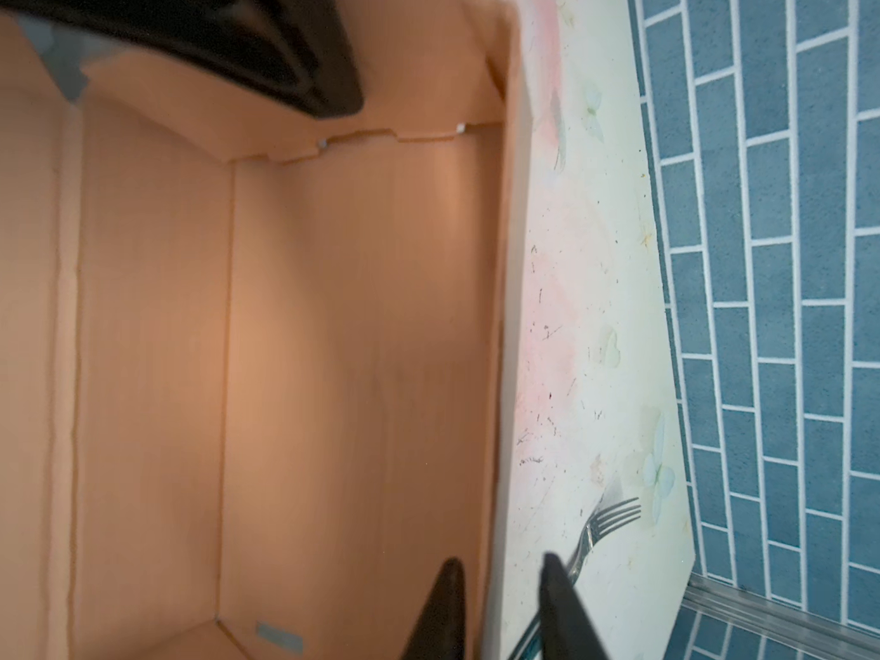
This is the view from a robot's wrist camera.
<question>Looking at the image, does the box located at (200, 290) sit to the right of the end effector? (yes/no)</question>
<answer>no</answer>
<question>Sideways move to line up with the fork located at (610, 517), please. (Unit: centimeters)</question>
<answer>right 10.7 centimeters</answer>
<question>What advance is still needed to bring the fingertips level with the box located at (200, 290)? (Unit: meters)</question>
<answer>0.071 meters</answer>
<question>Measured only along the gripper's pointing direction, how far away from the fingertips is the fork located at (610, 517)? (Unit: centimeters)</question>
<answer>21.8 centimeters</answer>
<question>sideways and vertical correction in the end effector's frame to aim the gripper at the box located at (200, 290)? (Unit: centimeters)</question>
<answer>left 9.5 centimeters, up 3.6 centimeters</answer>
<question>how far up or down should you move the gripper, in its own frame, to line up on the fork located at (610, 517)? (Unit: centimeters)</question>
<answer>down 23.0 centimeters</answer>
